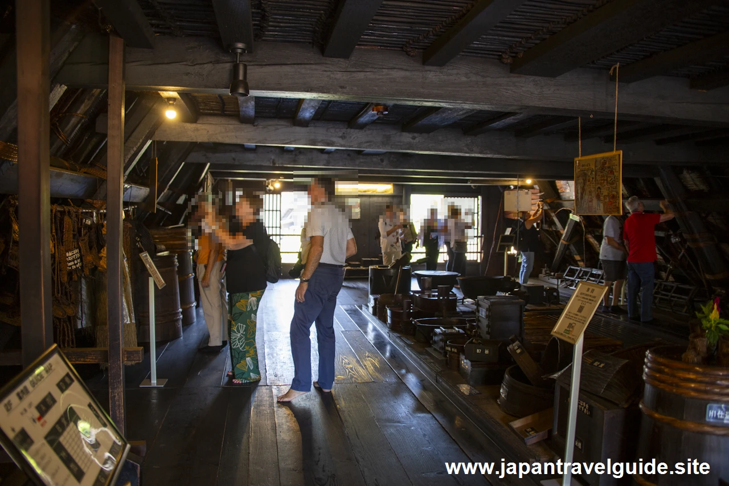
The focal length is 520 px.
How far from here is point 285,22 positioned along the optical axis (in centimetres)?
298

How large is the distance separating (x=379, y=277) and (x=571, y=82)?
16.4ft

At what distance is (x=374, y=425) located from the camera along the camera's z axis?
353 centimetres

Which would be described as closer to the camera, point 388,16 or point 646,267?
point 388,16

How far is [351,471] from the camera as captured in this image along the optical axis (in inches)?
113

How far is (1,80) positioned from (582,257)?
1137 cm

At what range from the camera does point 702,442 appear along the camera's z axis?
2.23 m

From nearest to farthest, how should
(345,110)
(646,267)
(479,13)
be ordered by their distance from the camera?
(479,13) < (345,110) < (646,267)

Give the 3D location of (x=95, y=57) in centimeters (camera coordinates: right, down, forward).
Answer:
(-161, -111, 312)

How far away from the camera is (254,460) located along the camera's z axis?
2.99m

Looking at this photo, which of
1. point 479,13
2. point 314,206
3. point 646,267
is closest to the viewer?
point 479,13

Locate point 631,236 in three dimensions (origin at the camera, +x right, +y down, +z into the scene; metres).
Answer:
(3.54, -0.08, 6.92)

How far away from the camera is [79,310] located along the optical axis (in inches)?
163

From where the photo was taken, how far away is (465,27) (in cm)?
278

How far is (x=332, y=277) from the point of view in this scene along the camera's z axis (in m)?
3.90

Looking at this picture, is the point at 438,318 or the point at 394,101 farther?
the point at 438,318

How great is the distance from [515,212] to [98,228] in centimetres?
1015

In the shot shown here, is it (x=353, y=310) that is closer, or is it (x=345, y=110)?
(x=345, y=110)

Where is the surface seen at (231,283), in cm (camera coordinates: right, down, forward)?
(-108, 33, 423)

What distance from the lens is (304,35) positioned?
320 cm

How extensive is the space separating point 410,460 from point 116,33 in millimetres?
2997

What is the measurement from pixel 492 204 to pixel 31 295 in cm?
1279

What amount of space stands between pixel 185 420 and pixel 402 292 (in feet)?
17.6
